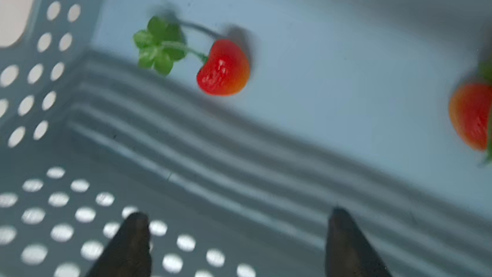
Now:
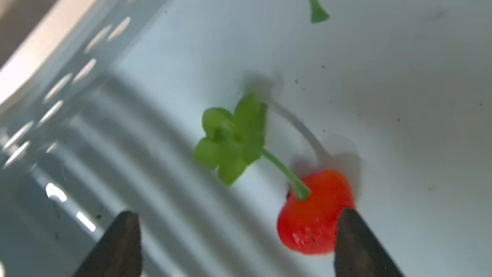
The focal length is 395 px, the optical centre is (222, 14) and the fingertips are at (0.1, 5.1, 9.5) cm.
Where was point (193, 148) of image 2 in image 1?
[138, 62]
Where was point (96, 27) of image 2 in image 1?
[43, 2]
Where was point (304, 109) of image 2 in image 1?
[199, 18]
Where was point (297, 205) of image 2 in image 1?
[206, 66]
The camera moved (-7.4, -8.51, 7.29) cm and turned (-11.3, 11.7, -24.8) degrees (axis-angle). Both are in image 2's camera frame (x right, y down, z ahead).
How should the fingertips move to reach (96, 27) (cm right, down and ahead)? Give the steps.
Same point in image 1: (43, 2)
Lens distortion: small
Corrected for the turn = (43, 2) rotated by (11.3, -11.7, 24.8) degrees = (-31, -190)
Parallax in y = -190 − 27 = -217 px
Pixels from centre = -190 − 14 = -204 px
Depth = (focal length × move down − pixels from centre × move ahead) / parallax = (395 × (-8.51) − (-204) × 7.29) / (-217) = (-3361.45 − (-1487.16)) / (-217) = -1874.29 / (-217) = 8.6 cm
Right of the camera = (x − centre x) × depth / focal length = (96 − 222) × 8.6 / 395 = -2.7 cm
Down from the camera = (y − centre y) × depth / focal length = (27 − 14) × 8.6 / 395 = 0.3 cm
Offset = (right, down, depth) − fingertips = (-2.7, 0.3, 8.6) − (0.1, 5.1, 9.5) = (-2.8, -4.8, -0.9) cm
Between the fingers? no
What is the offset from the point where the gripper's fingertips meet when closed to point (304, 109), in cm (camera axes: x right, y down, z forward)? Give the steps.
Same point in image 1: (199, 18)
Lens distortion: small
Corrected for the turn = (199, 18) rotated by (11.3, -11.7, 24.8) degrees = (135, -88)
Parallax in y = -88 − 109 = -197 px
Pixels from centre = -88 − 14 = -102 px
Depth = (focal length × move down − pixels from centre × move ahead) / parallax = (395 × (-8.51) − (-102) × 7.29) / (-197) = (-3361.45 − (-743.58)) / (-197) = -2617.87 / (-197) = 13.3 cm
Right of the camera ≈ 2.7 cm
Down from the camera ≈ 3.0 cm
Offset = (right, down, depth) − fingertips = (2.7, 3.0, 13.3) − (0.1, 5.1, 9.5) = (2.6, -2.1, 3.8) cm
Between the fingers? no
